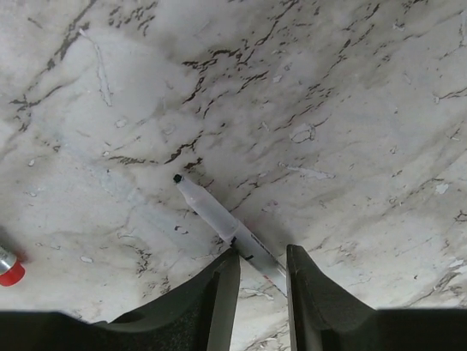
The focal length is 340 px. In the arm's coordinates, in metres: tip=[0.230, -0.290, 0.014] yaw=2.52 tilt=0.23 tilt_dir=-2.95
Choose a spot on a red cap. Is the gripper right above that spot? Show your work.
Red cap: at (11, 275)
Going straight down, the gripper lands at: (261, 252)
Offset right in the image ≈ -0.094 m
Offset up in the image ≈ 0.014 m (measured in the arm's xy plane; from this camera angle, the point appears below the landing spot)
Image right, in the arm's axes = (cos(yaw), sin(yaw)) = (cos(2.52), sin(2.52)) = (-0.813, 0.582)
Image up, in the arm's axes = (-sin(yaw), cos(yaw)) = (-0.582, -0.813)
Move = offset right × image right + offset up × image up = -0.094 × (-0.813, 0.582) + 0.014 × (-0.582, -0.813) = (0.068, -0.066) m
New position = tip + move = (0.230, -0.290) + (0.068, -0.066) = (0.298, -0.356) m
Distance to move = √(0.068² + (-0.066)²) = 0.095 m
Lined up (within 0.02 m)? 0.095 ≥ 0.02, so no
